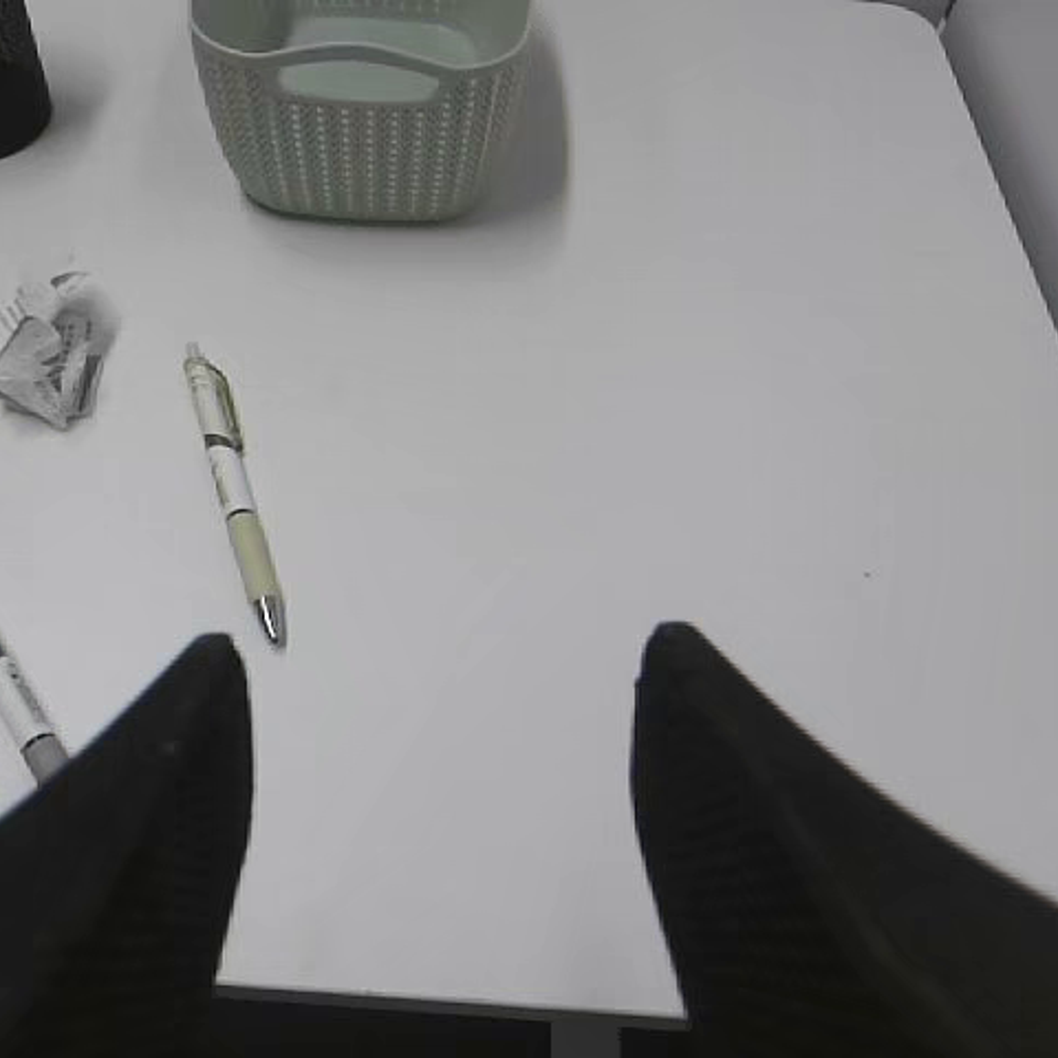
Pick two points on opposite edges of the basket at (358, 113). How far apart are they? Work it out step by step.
Physical size: about 13.0 cm
Opposite edges: (208, 112), (510, 112)
Apparent size = 510 - 208 = 302 px
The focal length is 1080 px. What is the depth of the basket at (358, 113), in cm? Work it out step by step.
Depth = focal length * physical size / apparent size = 1080 * 13.0 / 302 = 46.5 cm
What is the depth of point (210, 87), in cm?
45.9
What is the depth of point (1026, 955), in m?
0.064
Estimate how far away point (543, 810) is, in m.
0.349
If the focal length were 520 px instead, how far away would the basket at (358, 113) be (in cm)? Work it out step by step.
Depth = focal length * physical size / apparent size = 520 * 13.0 / 302 = 22.4 cm
